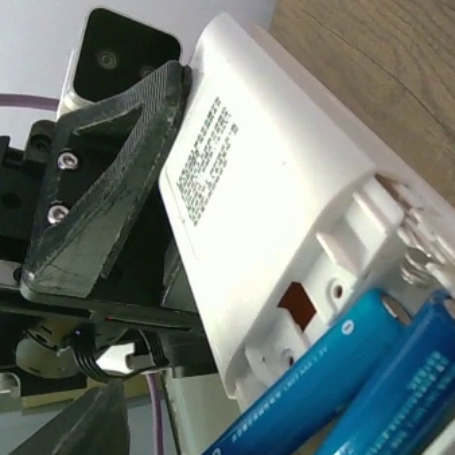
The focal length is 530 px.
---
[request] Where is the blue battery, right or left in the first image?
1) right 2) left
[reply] 1
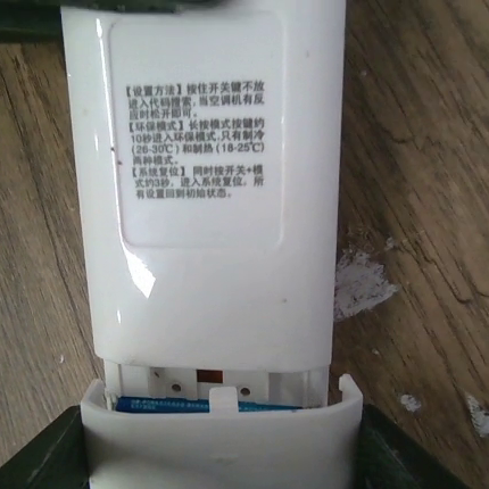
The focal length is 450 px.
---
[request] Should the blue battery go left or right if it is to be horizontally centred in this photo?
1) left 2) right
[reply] 2
